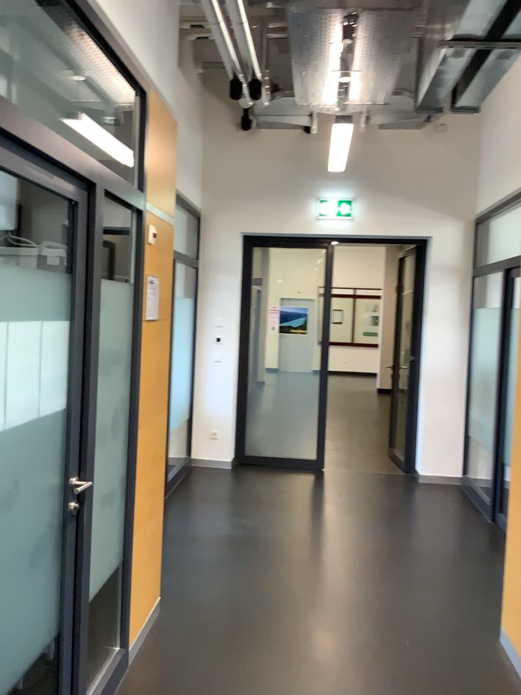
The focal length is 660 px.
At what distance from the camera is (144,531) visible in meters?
3.07

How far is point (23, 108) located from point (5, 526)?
224 centimetres

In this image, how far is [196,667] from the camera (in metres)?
3.01

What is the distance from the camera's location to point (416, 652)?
325cm

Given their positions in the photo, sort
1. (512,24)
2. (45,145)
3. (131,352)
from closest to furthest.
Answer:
(45,145), (131,352), (512,24)

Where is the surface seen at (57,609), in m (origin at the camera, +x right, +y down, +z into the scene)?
(-0.69, 0.88, 2.24)

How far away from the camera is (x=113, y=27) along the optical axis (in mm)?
2244

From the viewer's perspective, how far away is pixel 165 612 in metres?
3.51

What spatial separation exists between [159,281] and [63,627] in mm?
1544

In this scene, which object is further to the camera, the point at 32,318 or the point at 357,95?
the point at 357,95

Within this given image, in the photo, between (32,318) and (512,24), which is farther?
(512,24)

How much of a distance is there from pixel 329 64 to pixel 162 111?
4.92ft

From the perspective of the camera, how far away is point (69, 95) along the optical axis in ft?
10.8

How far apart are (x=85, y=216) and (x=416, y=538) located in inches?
143

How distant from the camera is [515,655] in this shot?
318cm

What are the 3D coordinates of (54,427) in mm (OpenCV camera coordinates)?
(-663, 255, 2117)

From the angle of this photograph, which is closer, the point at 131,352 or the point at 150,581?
the point at 131,352

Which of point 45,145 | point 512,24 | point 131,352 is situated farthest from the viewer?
point 512,24

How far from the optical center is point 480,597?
391cm

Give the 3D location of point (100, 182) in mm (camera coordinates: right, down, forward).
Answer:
(-567, -585, 2312)

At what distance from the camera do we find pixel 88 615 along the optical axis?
2678mm

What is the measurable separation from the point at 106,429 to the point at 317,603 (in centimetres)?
178

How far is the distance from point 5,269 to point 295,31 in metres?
2.68
